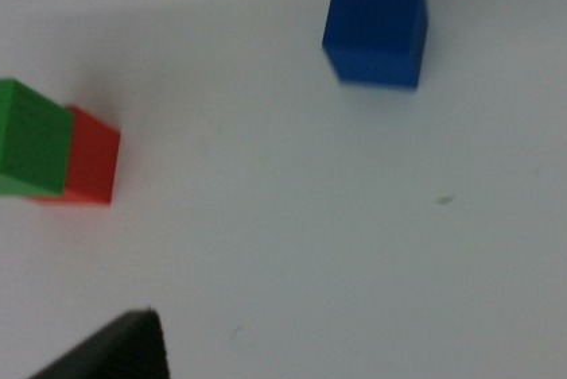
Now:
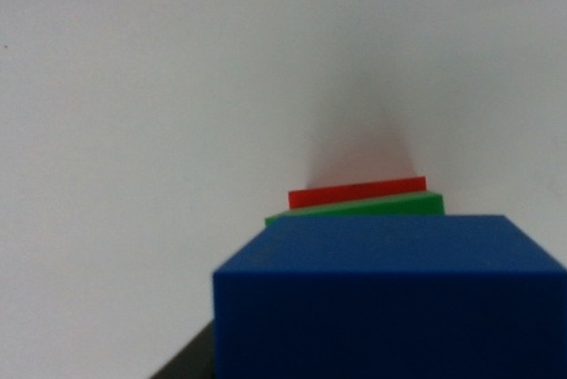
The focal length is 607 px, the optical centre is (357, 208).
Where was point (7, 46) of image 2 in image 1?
out of view
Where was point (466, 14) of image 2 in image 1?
[217, 35]
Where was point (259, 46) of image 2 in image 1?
[92, 39]
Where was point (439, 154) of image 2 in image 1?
[176, 115]
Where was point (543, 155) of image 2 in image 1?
[240, 126]
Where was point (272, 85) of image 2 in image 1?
[92, 61]
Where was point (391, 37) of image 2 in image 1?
[168, 42]
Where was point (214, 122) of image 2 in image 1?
[53, 78]
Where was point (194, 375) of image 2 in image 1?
on the gripper
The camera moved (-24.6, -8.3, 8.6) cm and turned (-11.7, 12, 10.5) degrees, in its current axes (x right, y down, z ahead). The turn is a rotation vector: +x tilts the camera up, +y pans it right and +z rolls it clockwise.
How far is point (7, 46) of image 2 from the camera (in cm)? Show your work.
Match in image 1: out of view, so can't triangulate
Estimated depth ≈ 25.3 cm
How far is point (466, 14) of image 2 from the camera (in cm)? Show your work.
Match in image 1: (217, 35)
Lens distortion: small
Without the rotation = (217, 35) rotated by (11.7, -12, -10.5) degrees = (7, -84)
Parallax in x = 7 - 466 = -459 px
Pixels from centre = 7 - 357 = -350 px
Depth = (focal length * move right - pixels from centre * move ahead) / parallax = (607 * (-24.6) - (-350) * 8.6) / (-459) = (-14932.2 - (-3010)) / (-459) = -11922.2 / (-459) = 26.0 cm
